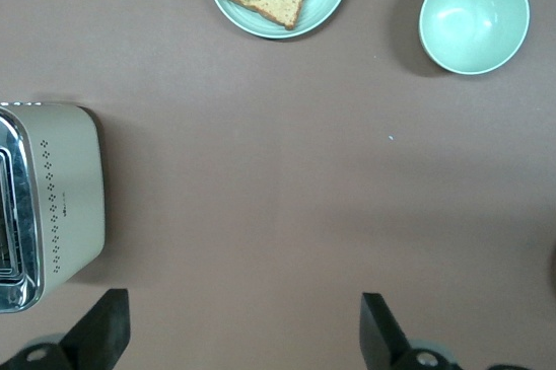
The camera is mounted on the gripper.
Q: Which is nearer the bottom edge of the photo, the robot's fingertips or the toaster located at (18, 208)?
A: The robot's fingertips are closer to the bottom edge than the toaster located at (18, 208).
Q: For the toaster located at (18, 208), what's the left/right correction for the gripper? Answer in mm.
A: 282 mm to the left or so.
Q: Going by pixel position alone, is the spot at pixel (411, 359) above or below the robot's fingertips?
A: The spot at pixel (411, 359) appears below the robot's fingertips in the 2D image.
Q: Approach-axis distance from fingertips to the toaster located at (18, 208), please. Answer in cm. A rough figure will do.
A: About 29 cm, forward only.
